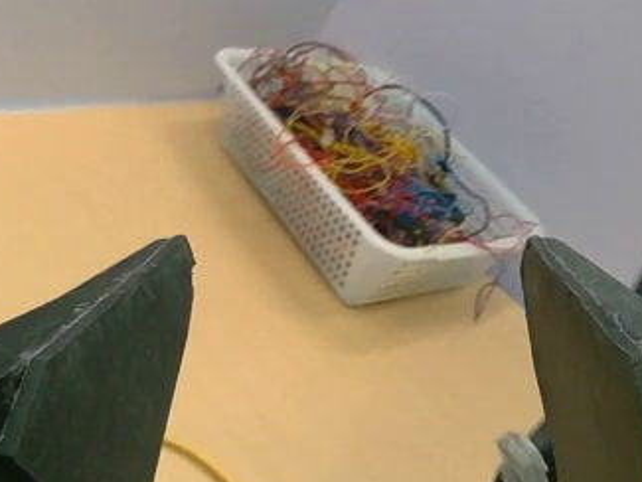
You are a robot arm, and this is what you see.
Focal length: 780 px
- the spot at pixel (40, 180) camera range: 28 in
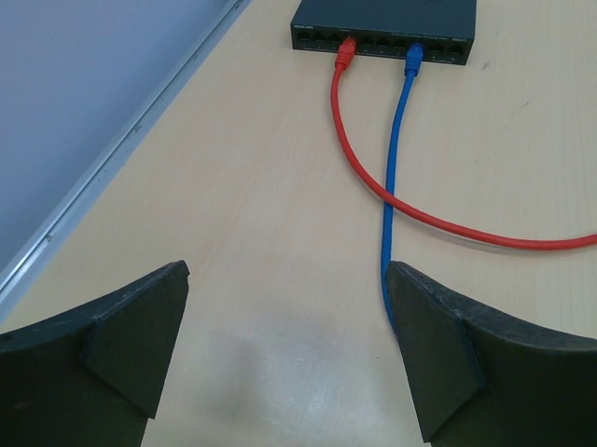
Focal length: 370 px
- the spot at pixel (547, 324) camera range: 8 in
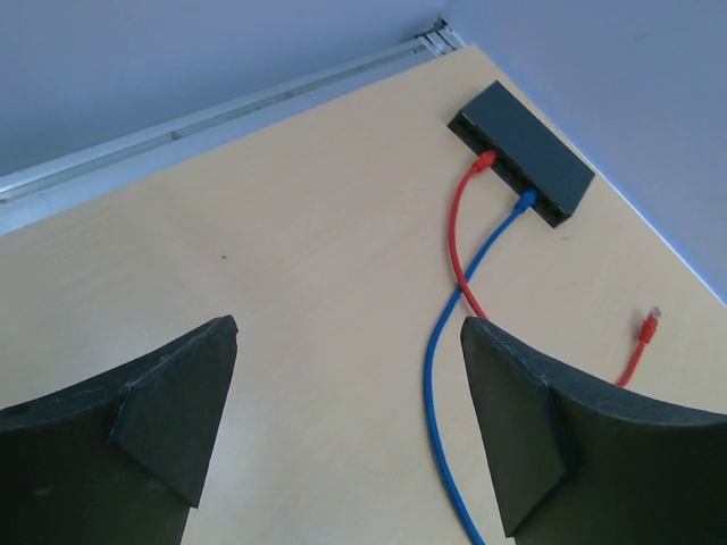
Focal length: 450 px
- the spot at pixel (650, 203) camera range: 22 in
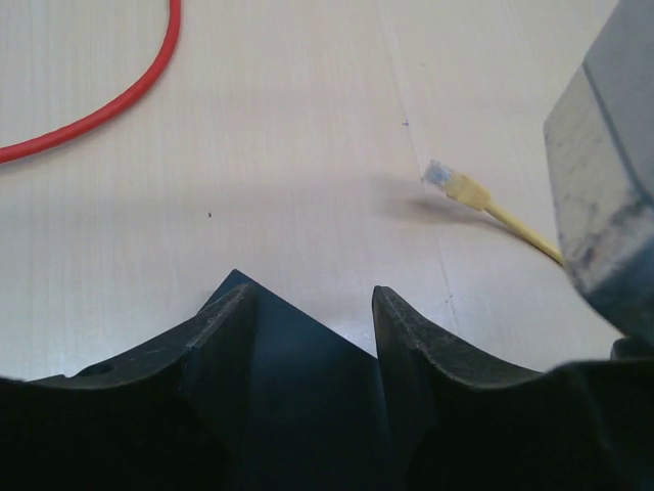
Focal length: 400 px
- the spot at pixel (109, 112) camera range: 7 in
